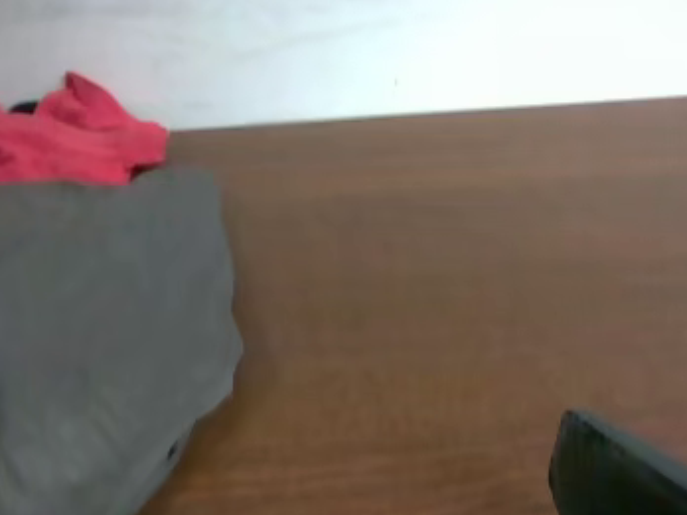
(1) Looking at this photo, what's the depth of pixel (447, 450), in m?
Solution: 0.306 metres
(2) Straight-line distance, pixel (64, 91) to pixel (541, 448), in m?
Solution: 0.477 metres
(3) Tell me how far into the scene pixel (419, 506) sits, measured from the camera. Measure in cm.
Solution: 28.2 centimetres
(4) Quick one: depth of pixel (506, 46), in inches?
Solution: 24.0 inches
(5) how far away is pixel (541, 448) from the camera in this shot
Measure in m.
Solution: 0.310 metres
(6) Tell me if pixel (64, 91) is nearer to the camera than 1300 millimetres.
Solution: yep
